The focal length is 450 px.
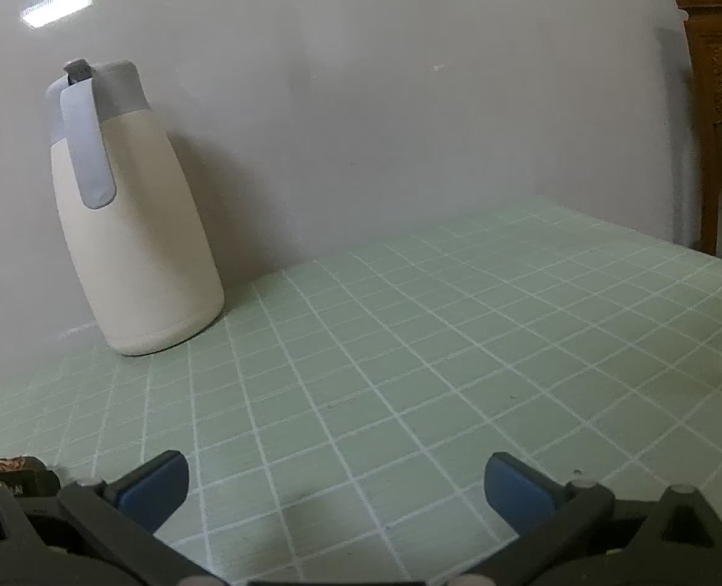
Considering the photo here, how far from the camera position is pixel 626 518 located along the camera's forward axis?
7.3 centimetres

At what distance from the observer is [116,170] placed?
32.7 cm

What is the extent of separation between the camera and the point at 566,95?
601 mm

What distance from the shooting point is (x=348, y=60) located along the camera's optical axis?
1.624 feet

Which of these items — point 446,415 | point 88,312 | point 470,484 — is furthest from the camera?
point 88,312

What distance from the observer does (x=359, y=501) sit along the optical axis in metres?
0.188

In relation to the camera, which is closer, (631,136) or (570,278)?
(570,278)

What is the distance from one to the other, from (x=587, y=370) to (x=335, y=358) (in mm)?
166

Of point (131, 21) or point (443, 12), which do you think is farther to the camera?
point (443, 12)

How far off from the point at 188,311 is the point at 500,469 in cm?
33.7

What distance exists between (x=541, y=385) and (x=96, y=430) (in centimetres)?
30.0

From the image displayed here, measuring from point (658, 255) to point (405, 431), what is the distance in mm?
306

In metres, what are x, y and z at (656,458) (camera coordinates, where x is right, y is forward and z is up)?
(0.133, 0.163, -0.068)

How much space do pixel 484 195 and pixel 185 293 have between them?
408mm

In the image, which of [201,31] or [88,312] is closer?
[201,31]

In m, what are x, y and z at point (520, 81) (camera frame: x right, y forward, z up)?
(0.223, 0.571, 0.302)

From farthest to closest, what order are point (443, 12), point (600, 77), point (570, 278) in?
point (600, 77) → point (443, 12) → point (570, 278)

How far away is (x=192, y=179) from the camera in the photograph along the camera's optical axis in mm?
478

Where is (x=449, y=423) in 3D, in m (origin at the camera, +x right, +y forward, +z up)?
(0.046, 0.225, -0.066)

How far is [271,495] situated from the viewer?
20.1 centimetres

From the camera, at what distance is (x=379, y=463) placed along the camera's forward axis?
0.684ft

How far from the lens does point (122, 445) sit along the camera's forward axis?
0.261 m

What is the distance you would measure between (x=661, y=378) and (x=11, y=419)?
0.507 metres
